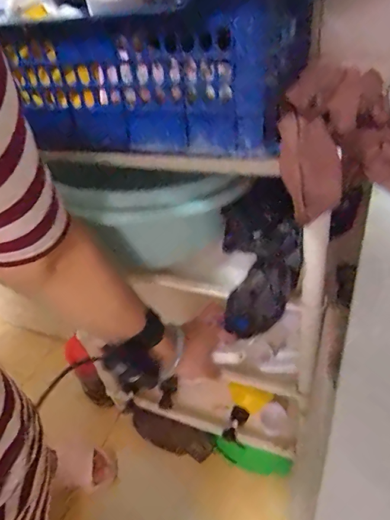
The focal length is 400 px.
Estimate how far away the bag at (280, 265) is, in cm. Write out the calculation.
Edge pixels: (358, 186), (238, 339)
Actual span ≈ 23.8 cm
Apparent span = √((358 − 238)² + (339 − 186)²) = 194 px
Distance = focal length × actual span / apparent span = 400 × 23.8 / 194 = 49.1 cm
